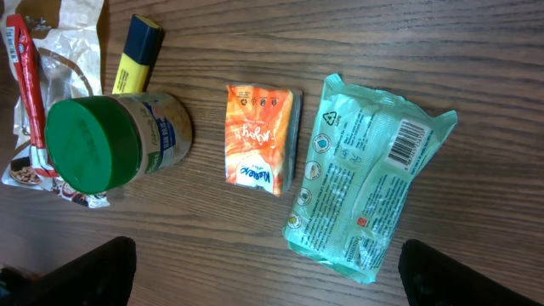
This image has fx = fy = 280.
> Sliding the yellow highlighter seen at <144, 37> away from the teal packet seen at <378, 138>? Push it right or left, as the camera sees it?
Left.
> If the picture were mirrored vertically, on which side of the green-lidded jar seen at <120, 135> would the teal packet seen at <378, 138> show up, right or left?
Right.
> When the gripper slides sideways to push the yellow highlighter seen at <144, 37>, which side of the gripper trails, left or right, from the camera's view?
Right.
> Splitting the image down the middle, would the right piece hold less or more of the green-lidded jar seen at <120, 135> than the left piece?
Less.
> Working up from the photo's lower edge, would the green-lidded jar seen at <120, 135> be met sooner than the yellow highlighter seen at <144, 37>?
Yes.
